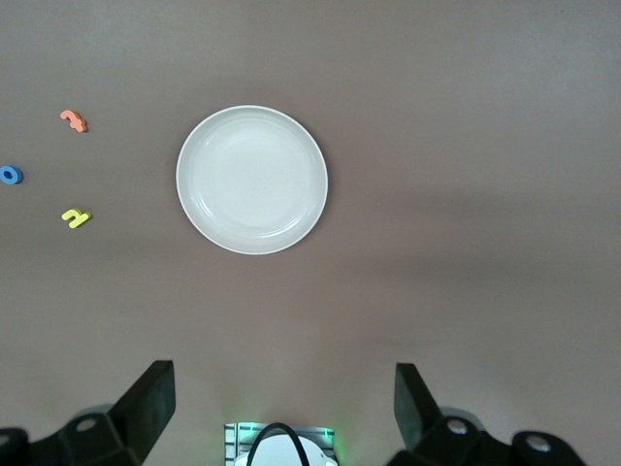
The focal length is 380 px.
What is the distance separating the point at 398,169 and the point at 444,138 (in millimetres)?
72

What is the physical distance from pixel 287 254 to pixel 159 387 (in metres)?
0.419

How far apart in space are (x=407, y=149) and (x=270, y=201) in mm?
198

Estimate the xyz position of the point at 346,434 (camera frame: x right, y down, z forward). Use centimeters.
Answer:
(6.1, 36.1, 67.4)

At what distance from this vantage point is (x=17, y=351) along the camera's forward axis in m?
0.613

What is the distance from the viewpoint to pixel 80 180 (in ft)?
1.689

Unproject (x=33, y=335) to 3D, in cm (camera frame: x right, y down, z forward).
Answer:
(-45.2, 16.3, 60.2)

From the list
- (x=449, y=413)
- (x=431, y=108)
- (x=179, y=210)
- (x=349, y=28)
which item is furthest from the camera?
(x=449, y=413)

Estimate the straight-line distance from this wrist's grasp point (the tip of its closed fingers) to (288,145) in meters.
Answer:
0.373

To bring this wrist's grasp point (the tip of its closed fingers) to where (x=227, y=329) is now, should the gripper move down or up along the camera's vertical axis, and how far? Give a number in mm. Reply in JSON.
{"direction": "down", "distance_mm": 92}

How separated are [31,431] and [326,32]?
825 mm

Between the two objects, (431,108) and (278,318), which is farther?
(278,318)

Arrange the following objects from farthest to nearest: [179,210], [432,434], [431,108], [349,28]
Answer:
[179,210] > [431,108] > [349,28] > [432,434]

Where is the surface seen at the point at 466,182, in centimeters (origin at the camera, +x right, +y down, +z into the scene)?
(21.1, -7.2, 51.6)

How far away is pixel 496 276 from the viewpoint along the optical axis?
22.26 inches

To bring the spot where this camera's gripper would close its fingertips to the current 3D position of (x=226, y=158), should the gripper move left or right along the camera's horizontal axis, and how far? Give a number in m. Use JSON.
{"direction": "left", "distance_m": 0.104}

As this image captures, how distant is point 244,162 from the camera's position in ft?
1.646

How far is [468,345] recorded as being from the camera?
608mm

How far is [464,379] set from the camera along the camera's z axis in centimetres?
63.2

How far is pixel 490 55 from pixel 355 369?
0.498 m

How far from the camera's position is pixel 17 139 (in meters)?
0.496

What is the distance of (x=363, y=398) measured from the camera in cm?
64.6

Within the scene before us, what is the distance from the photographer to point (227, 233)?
20.91 inches

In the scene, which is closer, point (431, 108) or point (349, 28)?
point (349, 28)

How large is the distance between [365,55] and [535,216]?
12.86 inches

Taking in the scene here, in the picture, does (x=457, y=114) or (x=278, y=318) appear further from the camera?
(x=278, y=318)

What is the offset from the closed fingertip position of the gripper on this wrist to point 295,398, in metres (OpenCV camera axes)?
(-0.019, 0.223, 0.482)
